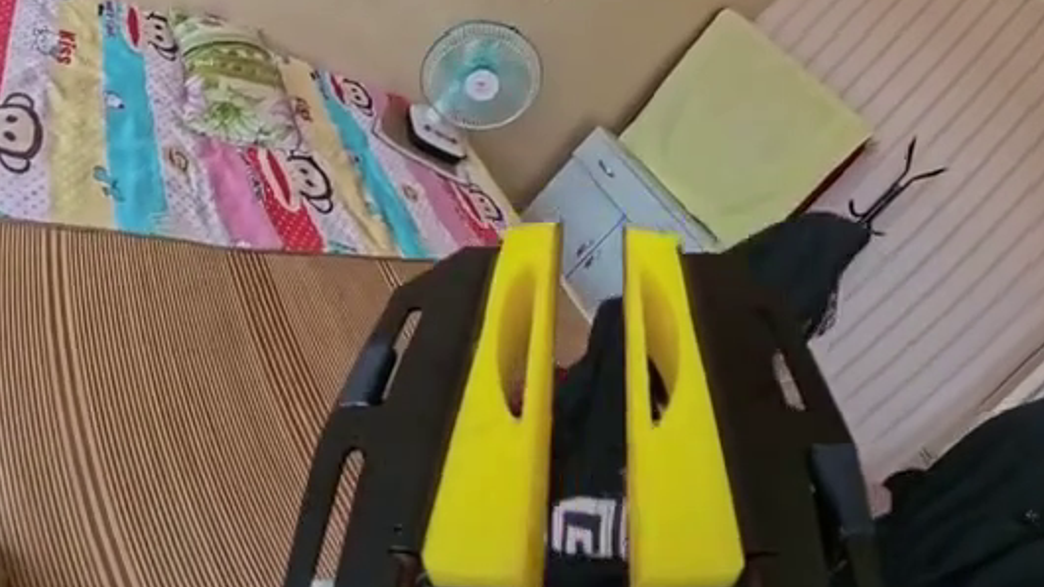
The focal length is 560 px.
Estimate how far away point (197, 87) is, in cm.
100.2
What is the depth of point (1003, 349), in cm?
218.0
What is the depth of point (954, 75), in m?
2.396
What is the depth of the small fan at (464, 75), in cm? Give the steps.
Real size: about 35.8 cm
Edges: (422, 75), (540, 75)
Apparent size = 540 - 422 = 118 px
Distance from the camera = focal length * real size / apparent size = 560 * 35.8 / 118 = 169.9 cm
